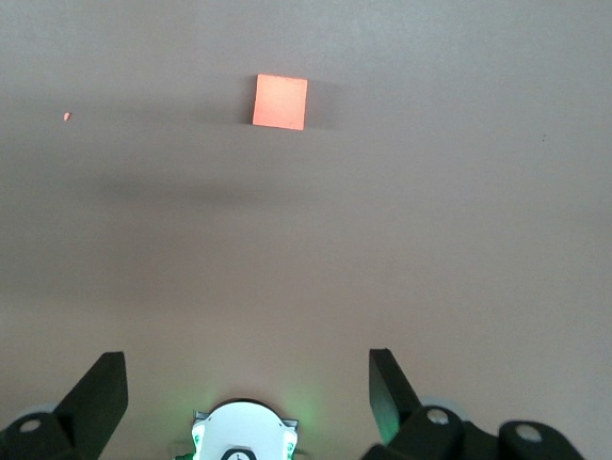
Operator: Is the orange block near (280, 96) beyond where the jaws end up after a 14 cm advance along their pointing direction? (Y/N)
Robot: Y
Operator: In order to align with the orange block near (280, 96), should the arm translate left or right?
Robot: right
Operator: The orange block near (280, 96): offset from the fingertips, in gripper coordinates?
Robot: right: 2.1 cm, up: 15.1 cm and forward: 35.4 cm
